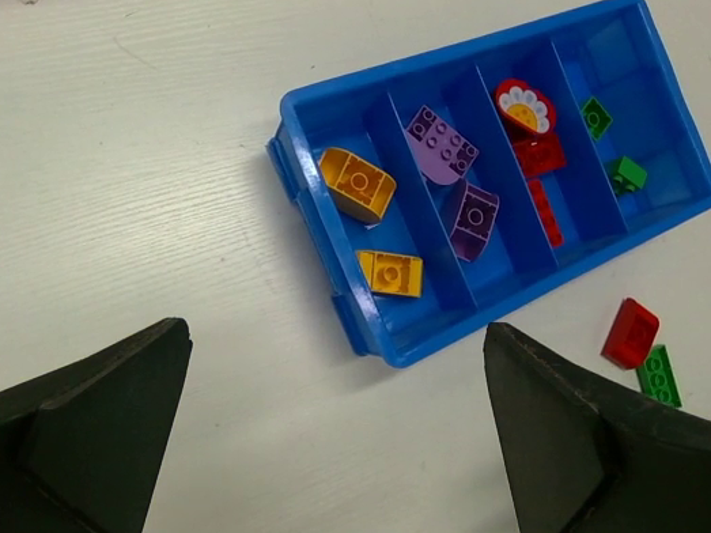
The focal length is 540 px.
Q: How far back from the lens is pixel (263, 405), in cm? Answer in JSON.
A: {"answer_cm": 40.9}
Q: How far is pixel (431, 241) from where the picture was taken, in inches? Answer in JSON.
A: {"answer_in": 16.8}
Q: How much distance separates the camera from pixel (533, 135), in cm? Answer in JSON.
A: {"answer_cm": 47.1}
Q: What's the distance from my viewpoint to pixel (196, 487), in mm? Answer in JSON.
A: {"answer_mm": 387}
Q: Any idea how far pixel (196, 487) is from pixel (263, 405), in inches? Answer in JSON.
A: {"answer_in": 2.9}
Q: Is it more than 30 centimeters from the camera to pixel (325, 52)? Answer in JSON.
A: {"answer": true}
